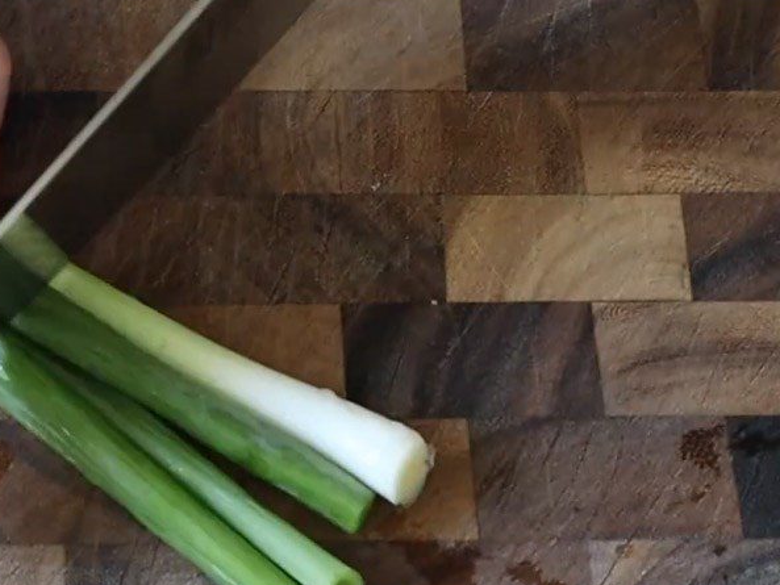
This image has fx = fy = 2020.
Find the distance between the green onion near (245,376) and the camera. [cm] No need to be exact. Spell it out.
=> Thirty-six centimetres.
